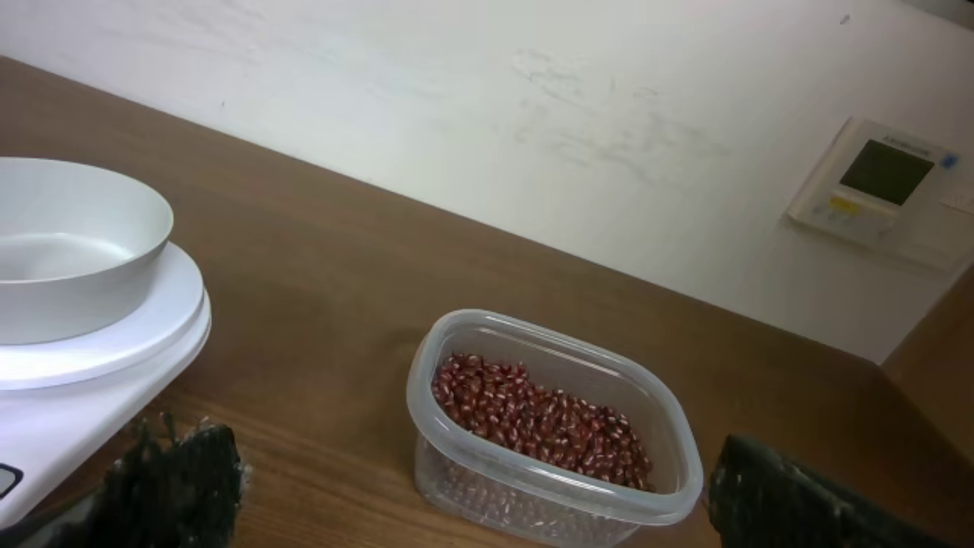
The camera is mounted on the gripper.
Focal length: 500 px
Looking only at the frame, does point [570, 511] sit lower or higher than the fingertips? Point [570, 511] is lower in the frame.
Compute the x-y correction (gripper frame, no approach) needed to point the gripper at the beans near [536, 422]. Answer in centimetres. To line the gripper up with the beans near [536, 422] in its own frame, it should move 3.0 centimetres right and 12.8 centimetres down.
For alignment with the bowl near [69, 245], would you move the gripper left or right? In the photo, the bowl near [69, 245] is found to the left of the gripper.
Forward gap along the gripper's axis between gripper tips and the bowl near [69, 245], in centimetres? The fingertips would draw even with the bowl near [69, 245] after a forward move of 19.7 centimetres.
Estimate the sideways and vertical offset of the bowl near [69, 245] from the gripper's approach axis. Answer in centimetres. To center the bowl near [69, 245] on the tool axis, the gripper moves 24.7 centimetres left and 3.5 centimetres down.
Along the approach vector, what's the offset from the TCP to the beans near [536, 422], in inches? The beans near [536, 422] lies ahead of the gripper tips, along the gripper axis, by 6.1 inches.
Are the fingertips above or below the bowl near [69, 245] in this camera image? In the camera image, the fingertips are below the bowl near [69, 245].
